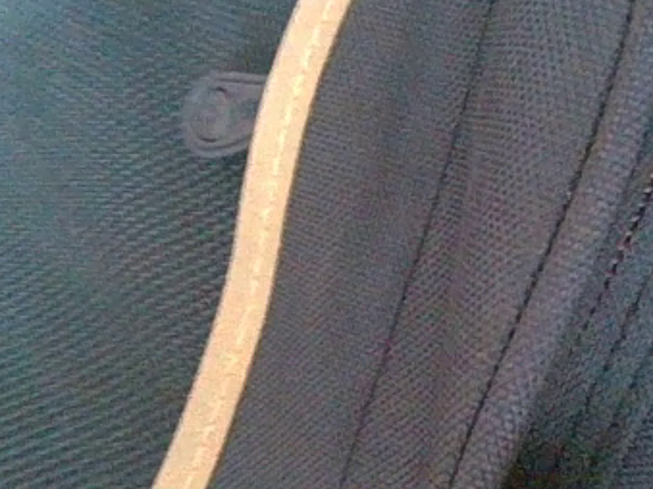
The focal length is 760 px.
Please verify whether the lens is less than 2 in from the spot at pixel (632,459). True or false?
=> False
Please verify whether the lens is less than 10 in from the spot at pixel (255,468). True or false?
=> True
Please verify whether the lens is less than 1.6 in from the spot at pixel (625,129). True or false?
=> False
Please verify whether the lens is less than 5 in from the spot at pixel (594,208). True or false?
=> True
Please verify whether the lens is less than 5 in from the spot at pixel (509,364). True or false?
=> True
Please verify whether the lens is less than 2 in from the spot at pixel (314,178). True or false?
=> False
